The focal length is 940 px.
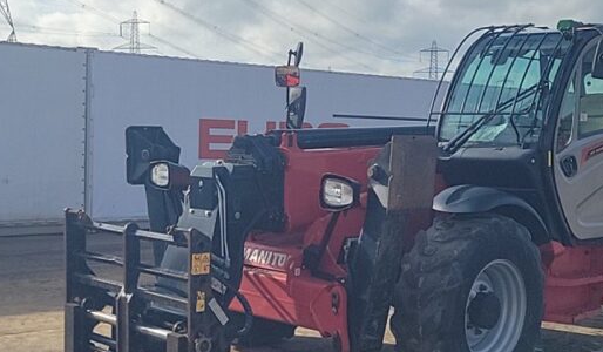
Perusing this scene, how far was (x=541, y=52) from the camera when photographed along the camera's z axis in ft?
21.8

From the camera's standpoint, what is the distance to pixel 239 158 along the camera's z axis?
567 cm

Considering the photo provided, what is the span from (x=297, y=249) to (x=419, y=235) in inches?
29.9

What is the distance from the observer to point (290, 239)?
5926mm

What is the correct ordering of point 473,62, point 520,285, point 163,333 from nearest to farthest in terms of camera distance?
point 163,333 < point 520,285 < point 473,62

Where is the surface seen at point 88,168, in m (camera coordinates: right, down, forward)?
(-3.32, -0.12, 14.56)

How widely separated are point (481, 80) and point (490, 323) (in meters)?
2.01

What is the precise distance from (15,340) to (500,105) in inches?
156

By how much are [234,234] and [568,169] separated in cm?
238

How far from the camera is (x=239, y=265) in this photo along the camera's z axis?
5.48m

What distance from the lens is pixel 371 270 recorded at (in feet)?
17.7

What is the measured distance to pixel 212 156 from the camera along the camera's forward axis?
52.4 ft

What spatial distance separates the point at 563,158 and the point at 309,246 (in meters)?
1.89

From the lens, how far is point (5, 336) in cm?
710

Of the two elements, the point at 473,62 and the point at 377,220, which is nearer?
the point at 377,220

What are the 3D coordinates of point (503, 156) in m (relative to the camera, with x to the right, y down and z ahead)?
(1.34, -0.13, 6.20)

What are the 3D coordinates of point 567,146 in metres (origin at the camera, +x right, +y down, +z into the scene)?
(1.79, -0.20, 6.33)

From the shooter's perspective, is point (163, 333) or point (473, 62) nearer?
point (163, 333)

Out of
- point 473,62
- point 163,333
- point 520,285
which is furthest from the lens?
point 473,62

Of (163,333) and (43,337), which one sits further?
(43,337)

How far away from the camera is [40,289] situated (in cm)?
918

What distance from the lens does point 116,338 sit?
205 inches

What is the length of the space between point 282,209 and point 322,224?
267 mm
